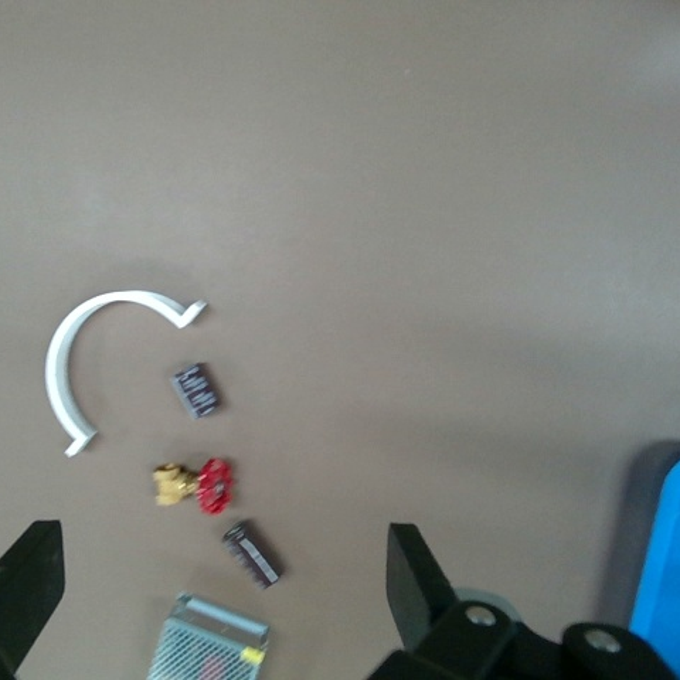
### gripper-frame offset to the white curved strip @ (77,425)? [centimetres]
Left 17.0 centimetres / down 4.9 centimetres / forward 37.1 centimetres.

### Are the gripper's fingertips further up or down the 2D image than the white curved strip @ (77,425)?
Down.

